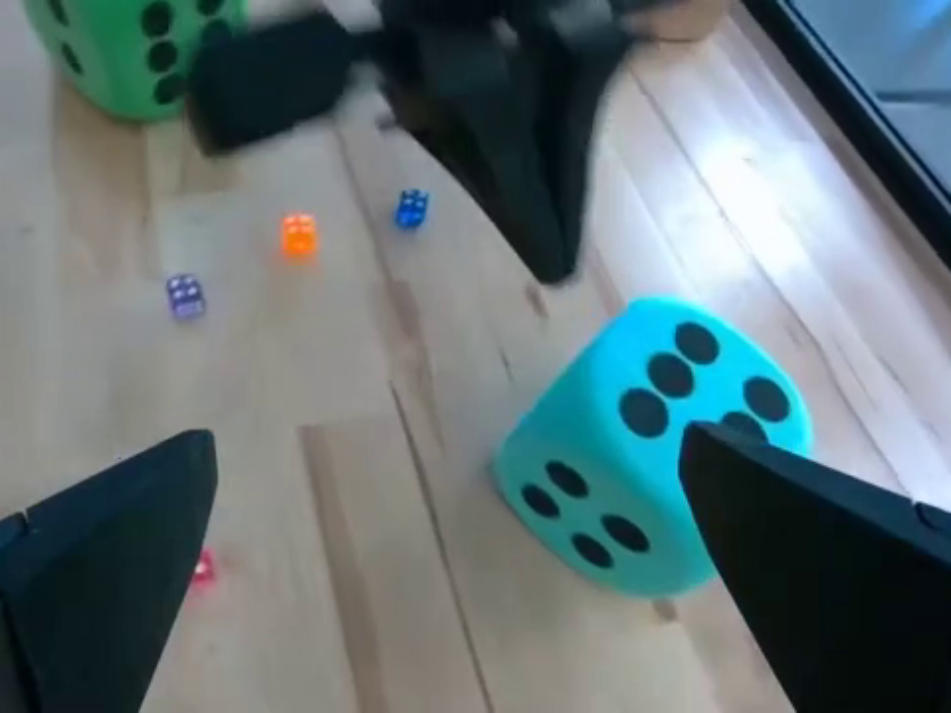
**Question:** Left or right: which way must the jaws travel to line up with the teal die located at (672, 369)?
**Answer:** right

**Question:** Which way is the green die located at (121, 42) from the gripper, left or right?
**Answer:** left

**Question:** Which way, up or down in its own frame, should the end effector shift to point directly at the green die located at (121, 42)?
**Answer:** up

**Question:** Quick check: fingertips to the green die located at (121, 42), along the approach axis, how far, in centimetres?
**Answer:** 21.7

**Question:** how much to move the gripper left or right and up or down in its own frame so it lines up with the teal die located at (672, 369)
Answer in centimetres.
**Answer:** 7.9 right, 2.4 down

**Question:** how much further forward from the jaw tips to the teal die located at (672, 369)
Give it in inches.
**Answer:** 4.1

